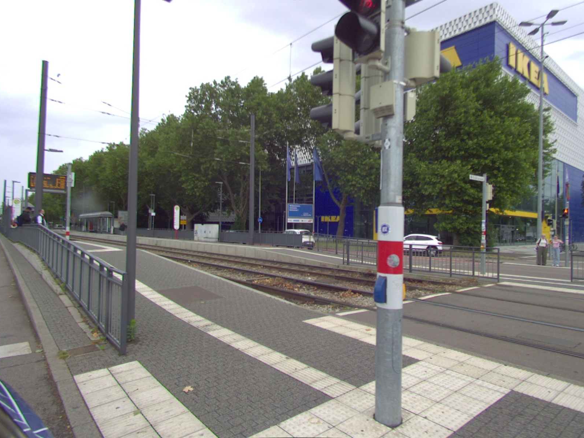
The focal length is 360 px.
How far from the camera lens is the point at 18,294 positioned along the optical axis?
7.65 meters

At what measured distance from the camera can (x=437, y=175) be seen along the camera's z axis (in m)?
33.6

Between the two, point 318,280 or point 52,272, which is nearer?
point 52,272

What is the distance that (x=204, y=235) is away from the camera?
3019 cm

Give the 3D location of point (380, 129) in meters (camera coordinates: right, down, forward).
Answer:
(0.75, -0.73, 3.03)

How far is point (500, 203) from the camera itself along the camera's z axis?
29.1 metres

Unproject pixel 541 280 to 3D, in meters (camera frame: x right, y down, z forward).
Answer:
(7.84, 1.89, 11.28)

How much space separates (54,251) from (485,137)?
30.1 metres

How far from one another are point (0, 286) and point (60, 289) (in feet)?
9.38

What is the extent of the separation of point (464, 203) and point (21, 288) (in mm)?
30925

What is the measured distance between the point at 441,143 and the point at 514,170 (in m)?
6.41

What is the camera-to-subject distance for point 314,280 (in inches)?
448

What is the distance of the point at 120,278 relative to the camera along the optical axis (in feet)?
28.6

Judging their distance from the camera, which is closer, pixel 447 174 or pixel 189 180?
pixel 447 174

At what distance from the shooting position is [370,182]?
36542 mm

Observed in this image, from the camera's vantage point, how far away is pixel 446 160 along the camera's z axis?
33.3 meters

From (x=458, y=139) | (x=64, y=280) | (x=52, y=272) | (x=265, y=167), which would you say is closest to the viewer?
(x=64, y=280)

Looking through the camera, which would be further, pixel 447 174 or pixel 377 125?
pixel 447 174

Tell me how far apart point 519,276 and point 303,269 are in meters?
7.76

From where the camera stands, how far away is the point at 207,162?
4435 cm

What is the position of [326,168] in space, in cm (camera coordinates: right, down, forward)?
(437, -627, 4640)

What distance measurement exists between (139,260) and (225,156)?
3091 cm

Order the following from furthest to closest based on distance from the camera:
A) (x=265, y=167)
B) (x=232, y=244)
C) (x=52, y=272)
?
(x=265, y=167), (x=232, y=244), (x=52, y=272)
